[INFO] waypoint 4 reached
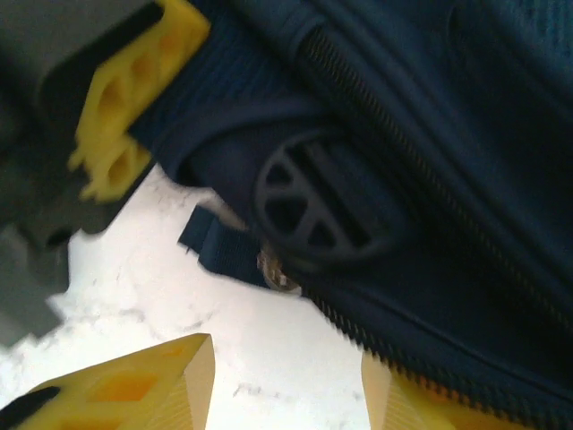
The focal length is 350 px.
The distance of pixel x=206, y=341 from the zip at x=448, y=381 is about 5.4 cm.
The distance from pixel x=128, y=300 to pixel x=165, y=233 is 4.5 cm.
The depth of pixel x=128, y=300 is 20.5 cm.
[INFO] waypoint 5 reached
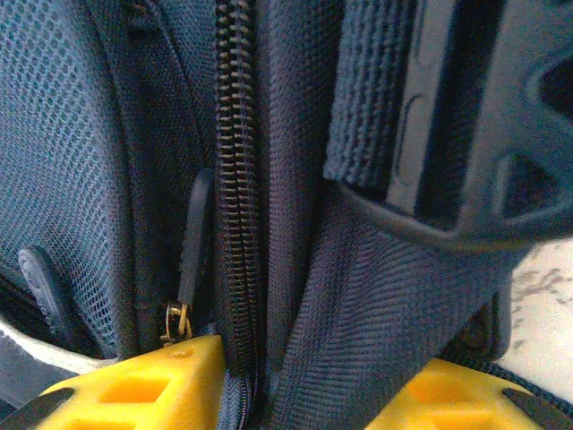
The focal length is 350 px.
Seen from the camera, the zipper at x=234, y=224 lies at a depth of 7.5 cm.
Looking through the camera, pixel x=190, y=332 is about 8.9 cm away.
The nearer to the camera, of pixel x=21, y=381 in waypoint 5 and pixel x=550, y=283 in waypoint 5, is pixel x=550, y=283 in waypoint 5.
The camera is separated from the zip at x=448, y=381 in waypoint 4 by 6.2 cm.
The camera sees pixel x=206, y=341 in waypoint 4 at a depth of 8.5 cm.
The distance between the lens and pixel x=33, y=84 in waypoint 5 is 6.9 cm.
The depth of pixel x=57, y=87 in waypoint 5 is 6.8 cm.
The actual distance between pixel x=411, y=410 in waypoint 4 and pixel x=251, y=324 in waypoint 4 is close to 12.3 cm.
